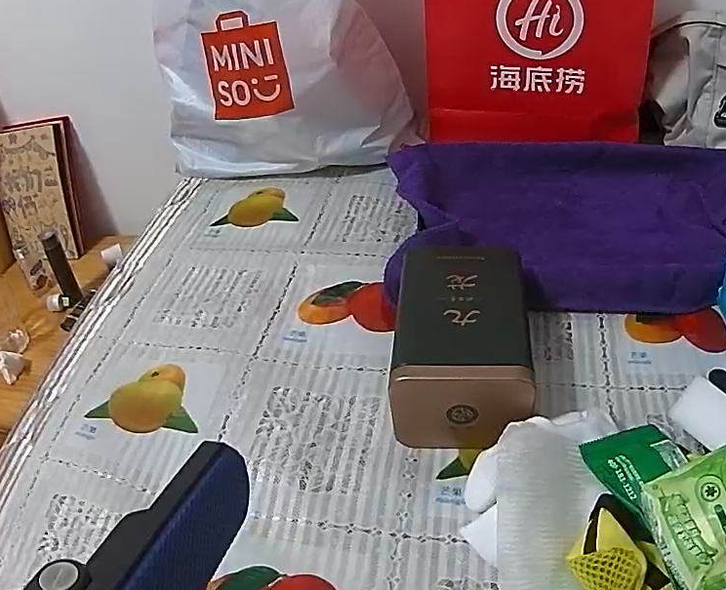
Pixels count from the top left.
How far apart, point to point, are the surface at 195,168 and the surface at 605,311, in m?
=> 0.448 metres.
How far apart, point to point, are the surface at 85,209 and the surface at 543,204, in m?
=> 0.731 metres.
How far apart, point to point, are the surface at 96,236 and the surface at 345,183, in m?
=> 0.543 metres.
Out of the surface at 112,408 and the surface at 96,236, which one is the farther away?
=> The surface at 96,236.
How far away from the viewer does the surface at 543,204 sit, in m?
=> 0.532 metres.
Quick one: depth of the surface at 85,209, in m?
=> 0.904 metres.
